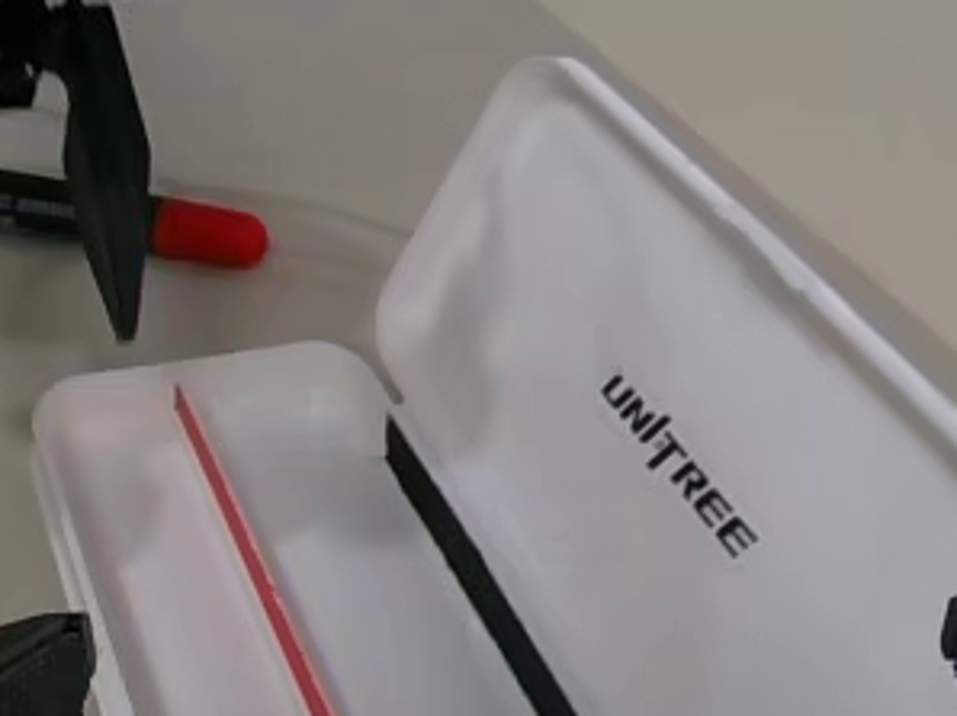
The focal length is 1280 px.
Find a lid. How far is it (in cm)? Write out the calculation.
Pixel: (730, 512)
Edges: (546, 661), (867, 328)
Size in the image = √((867 - 546)² + (661 - 328)²) = 463 px
Physical size ≈ 9.6 cm
Depth = focal length · physical size / size in the image = 1280 · 9.6 / 463 = 26.5 cm
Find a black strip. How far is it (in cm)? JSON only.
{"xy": [409, 467], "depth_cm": 31.8}
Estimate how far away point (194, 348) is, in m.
0.361
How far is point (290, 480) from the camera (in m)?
0.326
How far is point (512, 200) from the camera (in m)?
0.292
